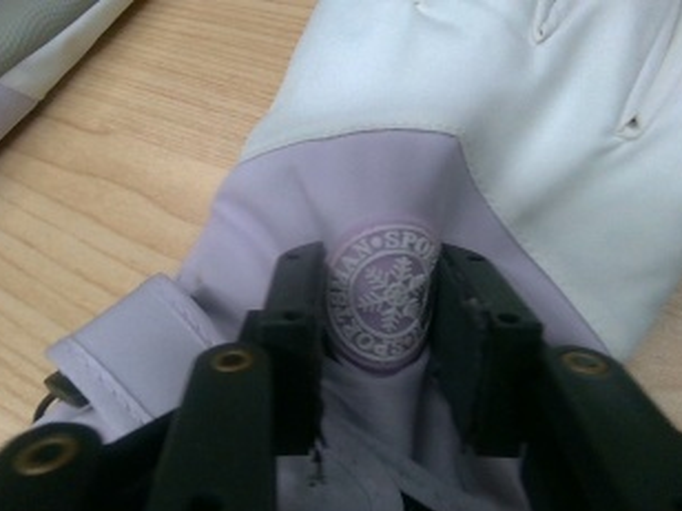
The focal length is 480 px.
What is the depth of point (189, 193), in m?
0.14
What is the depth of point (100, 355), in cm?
8.2
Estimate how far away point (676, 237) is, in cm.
9.7
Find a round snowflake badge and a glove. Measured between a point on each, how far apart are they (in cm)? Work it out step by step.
Round snowflake badge: at (381, 264), depth: about 9.0 cm
Glove: at (517, 129), depth: about 10.3 cm
Difference across the image: about 4.2 cm
Depth difference = 10.3 - 9.0 = 1.3 cm
Straight-line distance = sqrt(difference across the image^2 + depth difference^2) = sqrt(4.2^2 + 1.3^2) = 4.4 cm
